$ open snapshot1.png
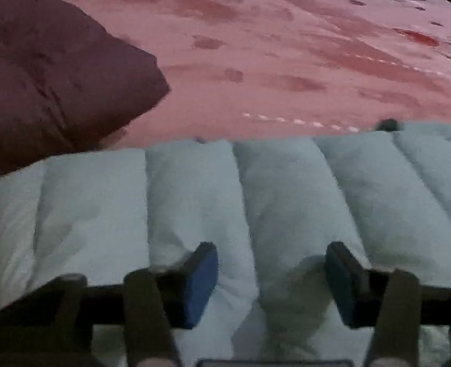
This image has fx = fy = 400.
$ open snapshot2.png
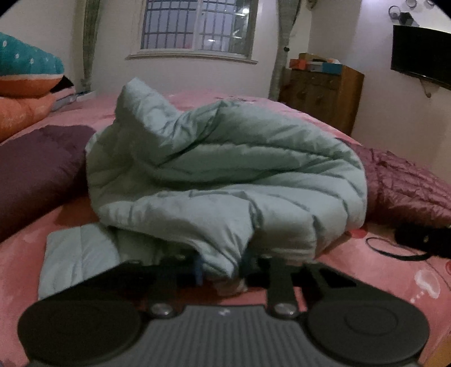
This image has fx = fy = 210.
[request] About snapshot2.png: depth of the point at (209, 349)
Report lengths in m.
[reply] 0.045
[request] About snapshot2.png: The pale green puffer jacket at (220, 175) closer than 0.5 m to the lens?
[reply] Yes.
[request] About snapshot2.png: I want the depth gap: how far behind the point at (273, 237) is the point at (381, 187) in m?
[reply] 0.097
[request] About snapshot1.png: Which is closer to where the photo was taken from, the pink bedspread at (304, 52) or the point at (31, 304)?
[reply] point at (31, 304)
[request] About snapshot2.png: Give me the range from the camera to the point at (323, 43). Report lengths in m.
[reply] 1.690
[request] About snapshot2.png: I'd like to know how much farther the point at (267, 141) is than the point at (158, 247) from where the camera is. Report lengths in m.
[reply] 0.034
